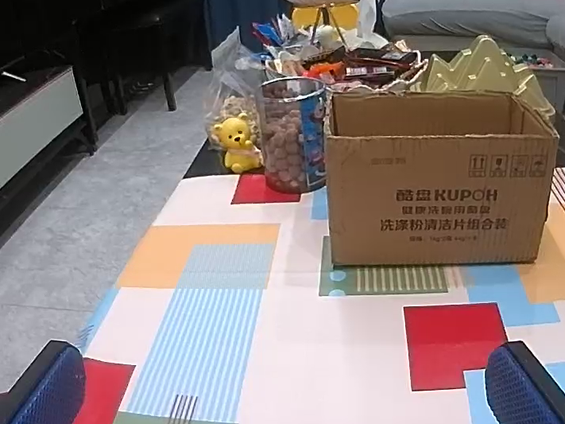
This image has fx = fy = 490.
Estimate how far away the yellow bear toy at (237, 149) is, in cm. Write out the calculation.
True size ≈ 8.6 cm
Opposite edges: (226, 119), (246, 171)
Size in pixels = √((246 - 226)² + (171 - 119)²) = 56 px
Depth = focal length · true size / size in pixels = 490 · 8.6 / 56 = 75.2 cm
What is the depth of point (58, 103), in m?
1.685
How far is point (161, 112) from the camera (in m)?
2.323
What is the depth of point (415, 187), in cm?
46.6
